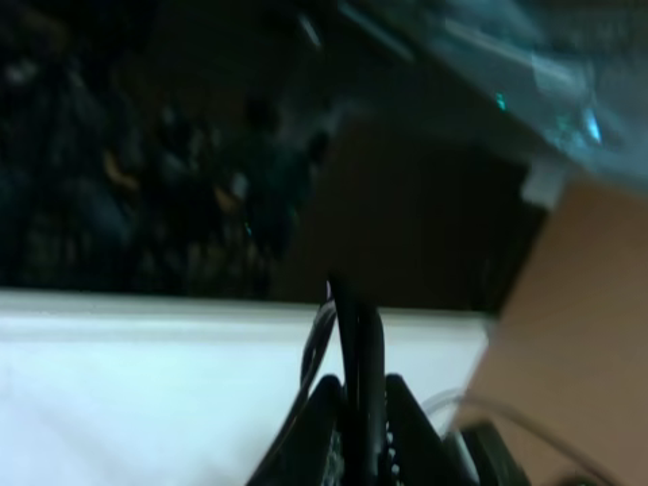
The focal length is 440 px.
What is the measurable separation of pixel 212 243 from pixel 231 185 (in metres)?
0.080

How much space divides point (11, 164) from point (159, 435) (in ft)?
1.189

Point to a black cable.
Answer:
[355,324]

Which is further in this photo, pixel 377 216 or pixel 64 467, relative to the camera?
pixel 377 216

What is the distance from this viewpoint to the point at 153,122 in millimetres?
503

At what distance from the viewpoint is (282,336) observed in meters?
0.643

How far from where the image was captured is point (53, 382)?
1.572ft

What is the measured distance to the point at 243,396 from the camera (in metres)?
0.637

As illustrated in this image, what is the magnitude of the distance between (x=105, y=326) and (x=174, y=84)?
0.275 m

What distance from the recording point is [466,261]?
91.2 centimetres

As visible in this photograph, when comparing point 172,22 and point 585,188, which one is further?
point 585,188

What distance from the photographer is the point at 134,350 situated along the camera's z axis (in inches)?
20.35

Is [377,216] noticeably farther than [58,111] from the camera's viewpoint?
Yes

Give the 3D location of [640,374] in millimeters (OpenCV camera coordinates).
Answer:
(592, 247, 765)

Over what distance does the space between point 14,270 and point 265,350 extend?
30.6 centimetres

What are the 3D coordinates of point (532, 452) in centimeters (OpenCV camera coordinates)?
(43.8, 44.2, 88.0)

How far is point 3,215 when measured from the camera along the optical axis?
17.76 inches

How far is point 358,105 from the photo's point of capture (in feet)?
2.096
